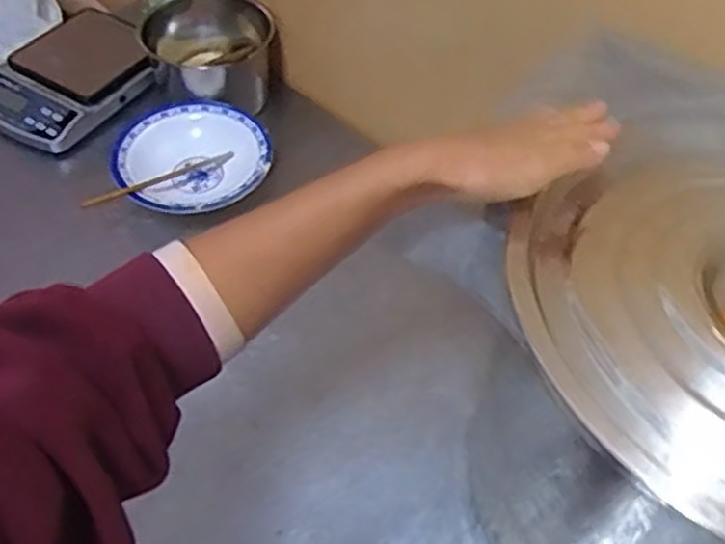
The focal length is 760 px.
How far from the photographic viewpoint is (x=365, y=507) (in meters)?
0.662

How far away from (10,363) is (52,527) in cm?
7.3

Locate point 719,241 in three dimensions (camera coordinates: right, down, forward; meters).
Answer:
(0.215, -0.019, 0.462)

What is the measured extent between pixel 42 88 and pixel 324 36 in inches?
13.32

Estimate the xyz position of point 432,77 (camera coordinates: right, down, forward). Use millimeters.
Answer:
(86, -241, 934)

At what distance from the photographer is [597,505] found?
552mm

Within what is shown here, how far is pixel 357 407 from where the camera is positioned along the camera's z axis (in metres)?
0.721

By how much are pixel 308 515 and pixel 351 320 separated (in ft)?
0.665

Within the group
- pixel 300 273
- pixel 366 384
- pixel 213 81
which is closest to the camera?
pixel 300 273

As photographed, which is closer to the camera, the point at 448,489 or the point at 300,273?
the point at 300,273

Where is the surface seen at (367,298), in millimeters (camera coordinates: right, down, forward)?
(5, 27, 797)

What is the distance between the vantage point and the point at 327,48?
0.935 metres

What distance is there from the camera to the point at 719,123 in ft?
1.783

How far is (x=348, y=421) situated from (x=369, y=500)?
7.5 cm

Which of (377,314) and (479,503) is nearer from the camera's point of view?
(479,503)

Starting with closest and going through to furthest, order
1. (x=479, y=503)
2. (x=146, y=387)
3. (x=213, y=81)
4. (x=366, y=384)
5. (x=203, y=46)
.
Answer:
(x=146, y=387), (x=479, y=503), (x=366, y=384), (x=213, y=81), (x=203, y=46)

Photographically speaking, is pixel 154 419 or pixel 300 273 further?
pixel 300 273

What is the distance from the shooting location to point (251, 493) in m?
0.660

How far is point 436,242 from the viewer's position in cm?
49.3

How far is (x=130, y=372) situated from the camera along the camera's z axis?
0.359m

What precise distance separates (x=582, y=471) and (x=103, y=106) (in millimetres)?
666

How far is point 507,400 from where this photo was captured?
622 millimetres

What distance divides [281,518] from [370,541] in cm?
7.6
